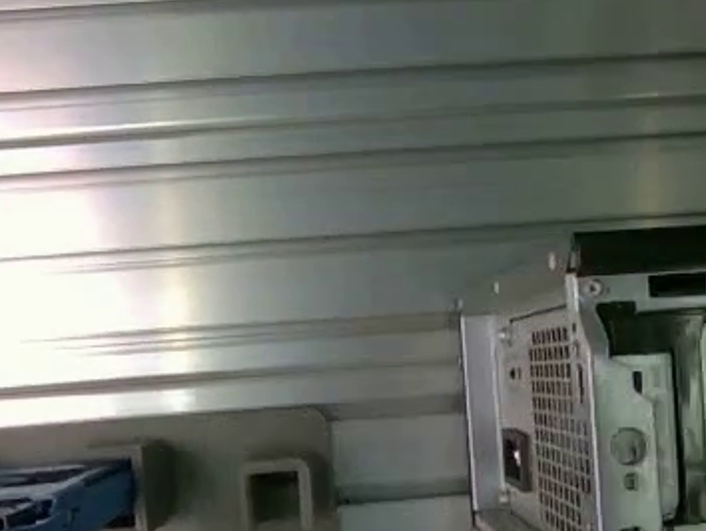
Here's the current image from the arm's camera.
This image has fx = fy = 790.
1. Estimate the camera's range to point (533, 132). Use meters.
Maybe 0.386 meters.
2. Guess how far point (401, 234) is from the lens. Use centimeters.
Point (401, 234) sits about 37.7 centimeters away.
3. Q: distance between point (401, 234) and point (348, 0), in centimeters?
My estimate is 11.5 centimeters.
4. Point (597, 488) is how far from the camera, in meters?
Somewhere near 0.198 meters.
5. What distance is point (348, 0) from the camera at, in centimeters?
About 39.0 centimeters.
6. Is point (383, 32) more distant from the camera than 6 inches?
yes
